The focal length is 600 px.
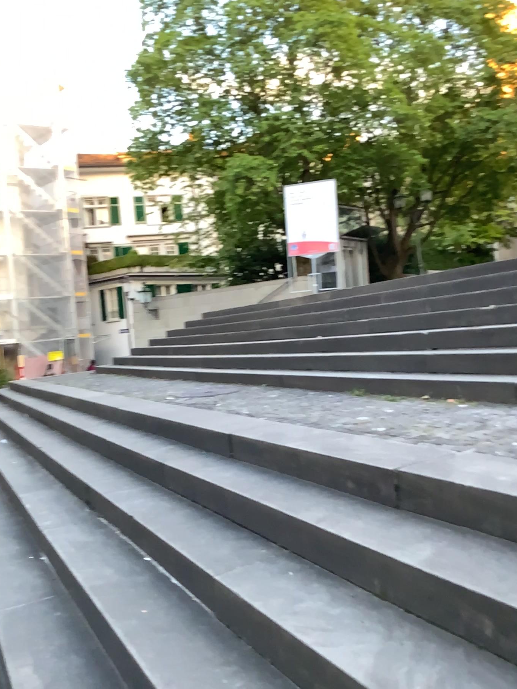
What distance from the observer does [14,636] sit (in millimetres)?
2430

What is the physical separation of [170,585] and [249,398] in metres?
2.37

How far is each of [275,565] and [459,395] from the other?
7.10ft

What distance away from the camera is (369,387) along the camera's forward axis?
4.53 m

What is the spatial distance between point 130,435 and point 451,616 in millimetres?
3219

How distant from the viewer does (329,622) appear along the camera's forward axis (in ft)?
5.54

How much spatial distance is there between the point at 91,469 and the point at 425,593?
306cm

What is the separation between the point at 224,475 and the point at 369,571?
131 centimetres

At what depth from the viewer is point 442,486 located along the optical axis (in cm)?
198

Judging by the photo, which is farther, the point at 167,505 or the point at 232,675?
the point at 167,505

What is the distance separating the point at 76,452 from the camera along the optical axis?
15.8ft

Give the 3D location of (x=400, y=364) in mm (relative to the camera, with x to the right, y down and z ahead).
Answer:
(1124, 162, 4743)

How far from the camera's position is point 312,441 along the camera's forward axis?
2.84 m

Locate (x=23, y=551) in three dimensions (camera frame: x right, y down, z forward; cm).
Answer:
(-136, 120, 345)

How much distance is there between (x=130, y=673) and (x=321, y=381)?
3198 millimetres

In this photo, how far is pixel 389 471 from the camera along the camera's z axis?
2180 millimetres

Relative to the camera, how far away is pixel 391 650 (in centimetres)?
150

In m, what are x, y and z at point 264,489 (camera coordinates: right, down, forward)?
(0.03, 0.65, 2.68)

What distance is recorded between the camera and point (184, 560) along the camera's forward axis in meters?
2.36
